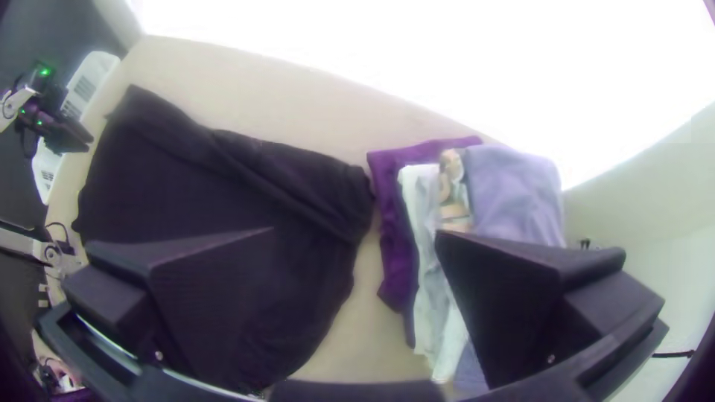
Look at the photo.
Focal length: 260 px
Depth of the point at <381, 309> from the viewer? 349 millimeters
What's the camera's distance to the point at <193, 71>? 479 millimeters
From the camera's point of view, how much farther is the point at <218, 45> than the point at <476, 311>? 443 millimeters
Tell me the distance from the viewpoint to the point at <503, 189>. 252 millimeters
Please estimate how far the point at <477, 11> lies from the point at <476, 311>. 485 millimeters
